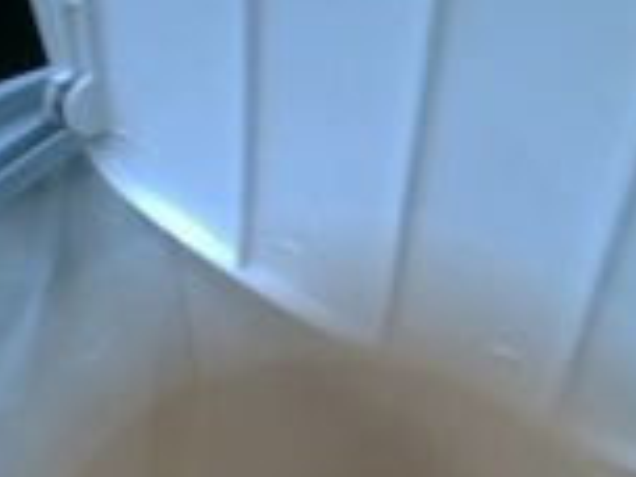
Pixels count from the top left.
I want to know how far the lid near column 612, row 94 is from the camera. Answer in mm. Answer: 121
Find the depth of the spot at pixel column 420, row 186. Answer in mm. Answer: 148
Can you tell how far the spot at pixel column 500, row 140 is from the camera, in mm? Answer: 135
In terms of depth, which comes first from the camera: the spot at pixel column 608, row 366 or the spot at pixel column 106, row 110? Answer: spot at pixel column 608, row 366
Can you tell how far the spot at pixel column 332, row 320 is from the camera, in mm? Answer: 176
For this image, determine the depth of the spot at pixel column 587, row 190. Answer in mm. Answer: 130
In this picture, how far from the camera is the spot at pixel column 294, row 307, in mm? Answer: 180
